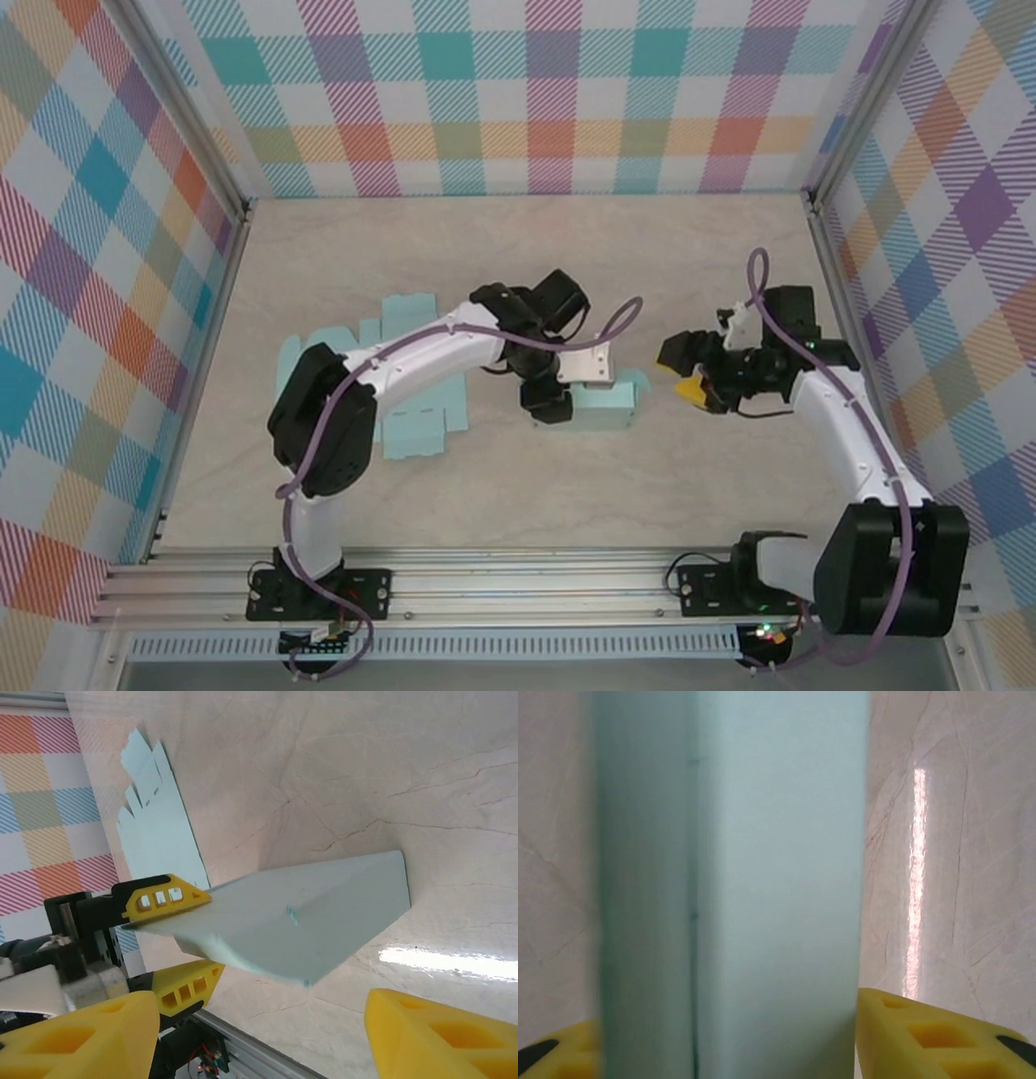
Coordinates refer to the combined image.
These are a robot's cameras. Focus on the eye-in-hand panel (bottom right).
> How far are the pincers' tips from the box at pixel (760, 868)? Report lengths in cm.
It's 4.6 cm.
